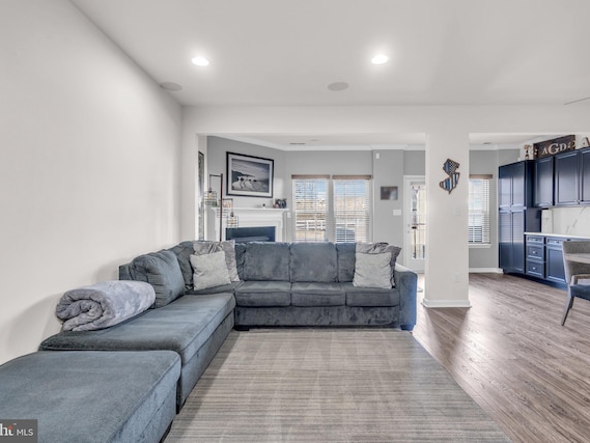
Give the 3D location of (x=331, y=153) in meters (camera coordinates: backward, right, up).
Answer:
(-6.72, 0.78, 1.47)

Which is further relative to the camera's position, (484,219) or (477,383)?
(484,219)

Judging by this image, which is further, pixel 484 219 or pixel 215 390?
pixel 484 219

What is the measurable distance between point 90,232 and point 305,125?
2.84 metres

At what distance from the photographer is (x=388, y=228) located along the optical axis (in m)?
6.65

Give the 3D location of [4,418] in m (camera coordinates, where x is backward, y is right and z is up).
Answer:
(-1.15, -1.05, -0.71)

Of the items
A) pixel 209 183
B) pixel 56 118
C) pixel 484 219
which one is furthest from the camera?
pixel 484 219

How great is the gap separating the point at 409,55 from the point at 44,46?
9.20ft

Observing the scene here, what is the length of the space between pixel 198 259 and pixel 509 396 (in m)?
2.83

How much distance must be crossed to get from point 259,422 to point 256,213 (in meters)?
4.33

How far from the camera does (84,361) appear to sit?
1.60 m

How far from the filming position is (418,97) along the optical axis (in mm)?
3885

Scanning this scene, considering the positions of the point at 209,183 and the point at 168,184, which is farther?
the point at 209,183

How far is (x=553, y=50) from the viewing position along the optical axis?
9.09ft

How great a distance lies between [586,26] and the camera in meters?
2.42

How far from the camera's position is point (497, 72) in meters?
3.20

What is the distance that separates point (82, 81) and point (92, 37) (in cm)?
41

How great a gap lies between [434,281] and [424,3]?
3195mm

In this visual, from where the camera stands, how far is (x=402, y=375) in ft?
7.67

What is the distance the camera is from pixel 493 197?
6745 millimetres

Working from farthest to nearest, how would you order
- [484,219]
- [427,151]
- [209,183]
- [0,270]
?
1. [484,219]
2. [209,183]
3. [427,151]
4. [0,270]

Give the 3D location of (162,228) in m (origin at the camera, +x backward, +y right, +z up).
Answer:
(-3.68, -1.55, -0.08)

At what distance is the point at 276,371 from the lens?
2412 millimetres
